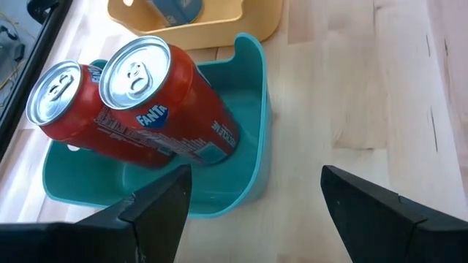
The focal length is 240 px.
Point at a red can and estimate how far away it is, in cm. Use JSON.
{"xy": [156, 92], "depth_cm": 13.8}
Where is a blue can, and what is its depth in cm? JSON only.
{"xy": [180, 11], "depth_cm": 30.5}
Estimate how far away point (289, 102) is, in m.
0.243
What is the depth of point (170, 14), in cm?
30.5
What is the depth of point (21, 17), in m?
2.730
